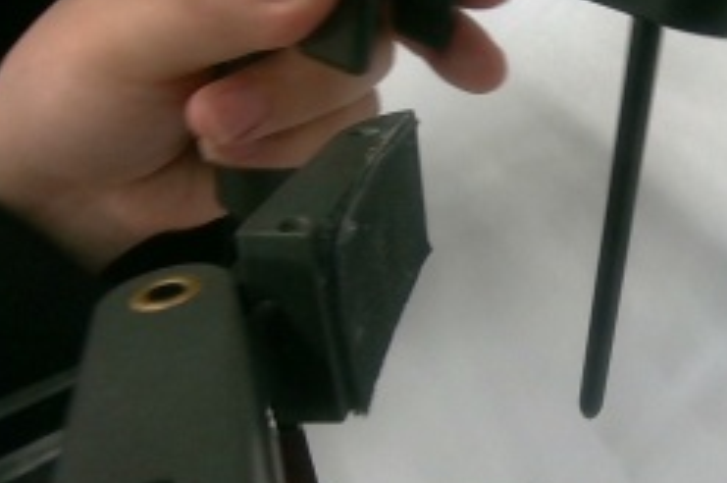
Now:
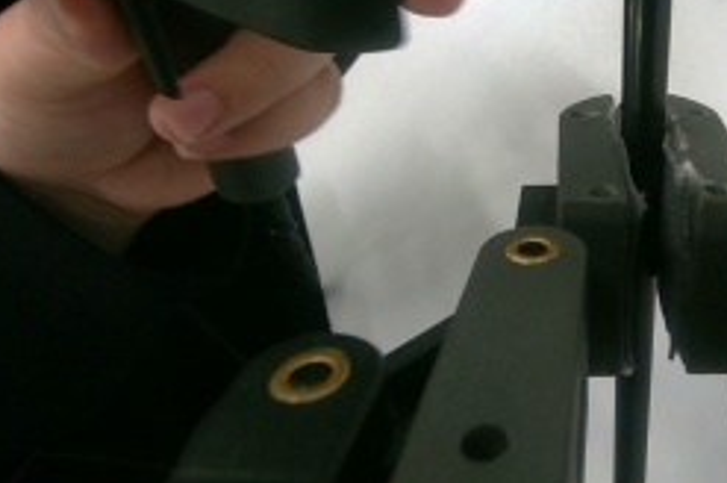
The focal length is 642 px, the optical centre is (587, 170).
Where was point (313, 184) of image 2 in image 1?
hidden
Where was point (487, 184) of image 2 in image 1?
[447, 185]
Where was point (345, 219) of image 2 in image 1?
hidden
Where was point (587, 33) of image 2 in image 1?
[554, 44]
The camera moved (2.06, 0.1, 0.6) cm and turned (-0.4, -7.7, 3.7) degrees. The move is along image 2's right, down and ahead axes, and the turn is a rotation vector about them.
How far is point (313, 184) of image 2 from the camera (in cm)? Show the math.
In image 1: hidden, so can't triangulate
Estimated depth ≈ 41.3 cm
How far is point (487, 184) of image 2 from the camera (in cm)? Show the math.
In image 1: (447, 185)
Lens distortion: small
Without the rotation = (447, 185) rotated by (0.4, 7.7, -3.7) degrees = (536, 186)
Disparity in x = 536 - 487 = 49 px
Pixels from centre = 536 - 587 = -51 px
Depth = (focal length · move right - pixels from centre · move ahead) / disparity = (642 · 2.06 - (-51) · 0.6) / 49 = (1322.52 - (-30.6)) / 49 = 1353.12 / 49 = 27.6 cm
